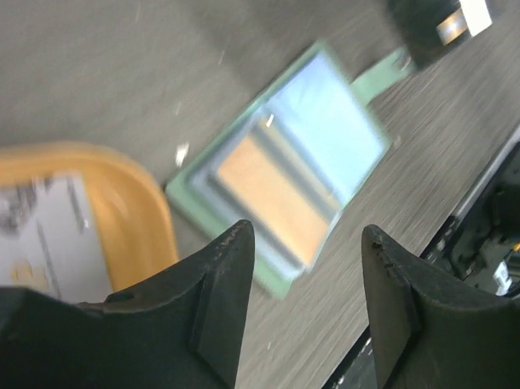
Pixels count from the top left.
Which edge of the photo, left or right, is the yellow dish seen at x=143, y=203 farther from?
(A) left
(B) right
-> B
The pale printed card seen at x=15, y=227 lands on which side, right or left, if the image is flipped side-to-side?
(A) right
(B) left
-> A
Which border of the frame, left or right, lies nearest the yellow dish seen at x=143, y=203?
(A) left
(B) right
-> A
